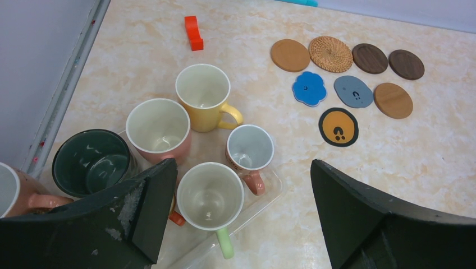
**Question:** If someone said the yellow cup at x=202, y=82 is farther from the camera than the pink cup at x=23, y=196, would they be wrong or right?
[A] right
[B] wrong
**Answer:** A

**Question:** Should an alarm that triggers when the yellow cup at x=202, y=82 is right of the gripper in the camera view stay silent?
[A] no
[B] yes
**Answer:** B

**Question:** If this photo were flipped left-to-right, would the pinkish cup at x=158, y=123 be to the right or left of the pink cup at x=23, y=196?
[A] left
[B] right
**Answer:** A

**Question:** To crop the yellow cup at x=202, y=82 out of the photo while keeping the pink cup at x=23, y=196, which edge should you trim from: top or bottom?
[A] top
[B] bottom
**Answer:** A

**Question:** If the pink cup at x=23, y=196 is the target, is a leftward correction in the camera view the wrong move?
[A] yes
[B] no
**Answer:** B

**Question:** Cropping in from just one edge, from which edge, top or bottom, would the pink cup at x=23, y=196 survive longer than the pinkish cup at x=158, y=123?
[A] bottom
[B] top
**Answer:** B

